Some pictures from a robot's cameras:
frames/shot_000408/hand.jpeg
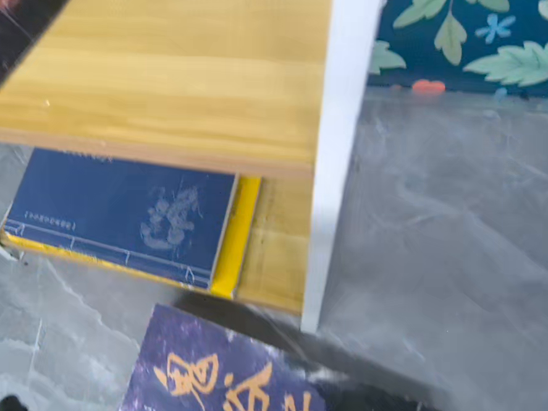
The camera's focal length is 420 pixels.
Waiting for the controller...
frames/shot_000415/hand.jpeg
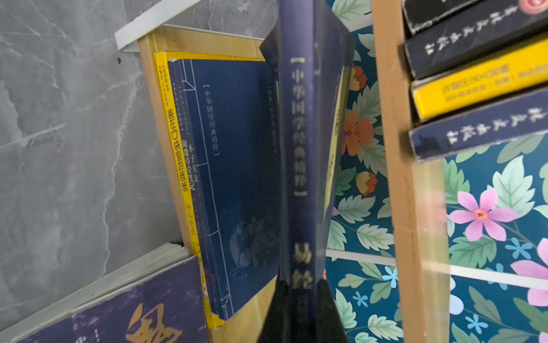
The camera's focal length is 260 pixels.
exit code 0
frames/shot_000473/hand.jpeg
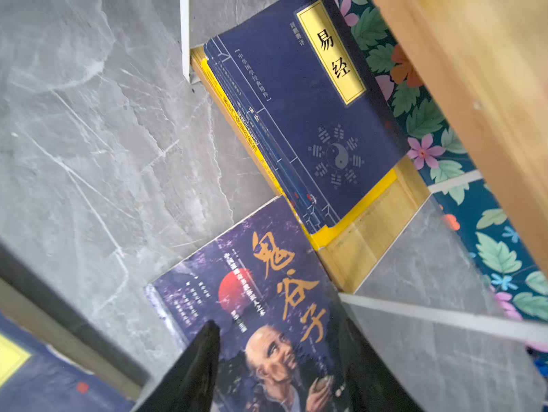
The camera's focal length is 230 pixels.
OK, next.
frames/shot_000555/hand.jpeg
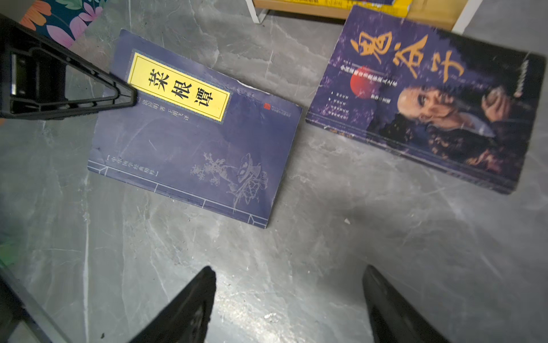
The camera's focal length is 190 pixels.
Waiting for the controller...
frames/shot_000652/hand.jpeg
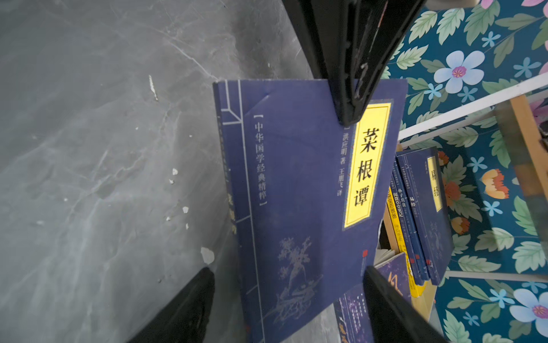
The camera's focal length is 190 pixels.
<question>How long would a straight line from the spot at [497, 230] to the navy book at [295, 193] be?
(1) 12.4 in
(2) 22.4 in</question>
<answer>2</answer>
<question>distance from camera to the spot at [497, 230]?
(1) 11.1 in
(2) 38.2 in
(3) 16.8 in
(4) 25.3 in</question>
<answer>3</answer>
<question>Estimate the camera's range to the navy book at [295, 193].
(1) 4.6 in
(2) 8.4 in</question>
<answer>1</answer>
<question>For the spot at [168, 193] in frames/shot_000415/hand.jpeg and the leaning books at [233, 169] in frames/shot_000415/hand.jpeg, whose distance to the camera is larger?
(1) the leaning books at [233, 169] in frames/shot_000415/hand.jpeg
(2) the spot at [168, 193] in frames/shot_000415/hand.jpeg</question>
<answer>2</answer>
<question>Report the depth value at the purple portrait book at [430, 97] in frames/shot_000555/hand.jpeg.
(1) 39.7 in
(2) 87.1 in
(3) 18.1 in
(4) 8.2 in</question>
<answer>4</answer>
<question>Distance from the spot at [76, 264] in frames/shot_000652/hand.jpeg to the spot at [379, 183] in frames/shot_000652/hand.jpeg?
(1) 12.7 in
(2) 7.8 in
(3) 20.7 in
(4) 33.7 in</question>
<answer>2</answer>
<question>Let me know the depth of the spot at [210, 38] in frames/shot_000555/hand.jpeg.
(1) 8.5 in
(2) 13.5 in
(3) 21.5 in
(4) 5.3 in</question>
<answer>2</answer>
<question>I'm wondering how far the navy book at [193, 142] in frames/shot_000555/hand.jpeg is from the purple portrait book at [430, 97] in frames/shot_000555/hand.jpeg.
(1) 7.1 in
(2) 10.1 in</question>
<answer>2</answer>
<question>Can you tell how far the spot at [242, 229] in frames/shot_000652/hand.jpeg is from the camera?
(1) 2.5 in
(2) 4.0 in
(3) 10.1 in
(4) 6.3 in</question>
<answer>2</answer>
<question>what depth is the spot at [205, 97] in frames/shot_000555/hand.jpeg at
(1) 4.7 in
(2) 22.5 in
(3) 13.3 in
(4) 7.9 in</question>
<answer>4</answer>
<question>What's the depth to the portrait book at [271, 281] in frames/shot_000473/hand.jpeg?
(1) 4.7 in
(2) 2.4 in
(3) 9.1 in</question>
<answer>3</answer>
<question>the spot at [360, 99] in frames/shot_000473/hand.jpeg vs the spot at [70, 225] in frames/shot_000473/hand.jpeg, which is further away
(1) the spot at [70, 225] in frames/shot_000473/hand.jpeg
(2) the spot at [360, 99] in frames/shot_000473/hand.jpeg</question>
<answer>2</answer>
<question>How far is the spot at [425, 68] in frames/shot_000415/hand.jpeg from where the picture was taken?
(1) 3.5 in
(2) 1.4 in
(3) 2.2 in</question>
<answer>1</answer>
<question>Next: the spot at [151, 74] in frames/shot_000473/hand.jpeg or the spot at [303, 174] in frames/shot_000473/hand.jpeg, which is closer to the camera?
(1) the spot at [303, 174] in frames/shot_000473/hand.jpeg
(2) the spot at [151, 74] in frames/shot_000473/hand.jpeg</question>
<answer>1</answer>
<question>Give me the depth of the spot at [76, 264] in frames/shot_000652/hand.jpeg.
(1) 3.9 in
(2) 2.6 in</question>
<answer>1</answer>
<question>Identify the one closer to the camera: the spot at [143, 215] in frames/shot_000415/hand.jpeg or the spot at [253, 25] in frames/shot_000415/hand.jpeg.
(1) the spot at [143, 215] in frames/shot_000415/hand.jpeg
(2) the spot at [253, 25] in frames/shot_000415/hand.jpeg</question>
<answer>1</answer>
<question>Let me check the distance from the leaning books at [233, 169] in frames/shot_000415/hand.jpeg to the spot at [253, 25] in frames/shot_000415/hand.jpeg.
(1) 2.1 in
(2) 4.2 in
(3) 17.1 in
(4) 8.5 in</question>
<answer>4</answer>
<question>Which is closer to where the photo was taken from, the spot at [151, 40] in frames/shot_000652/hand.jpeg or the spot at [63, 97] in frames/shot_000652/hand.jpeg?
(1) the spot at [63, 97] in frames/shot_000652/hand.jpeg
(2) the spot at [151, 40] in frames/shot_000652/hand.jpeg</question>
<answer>1</answer>
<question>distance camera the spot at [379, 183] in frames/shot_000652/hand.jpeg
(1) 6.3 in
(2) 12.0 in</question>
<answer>1</answer>
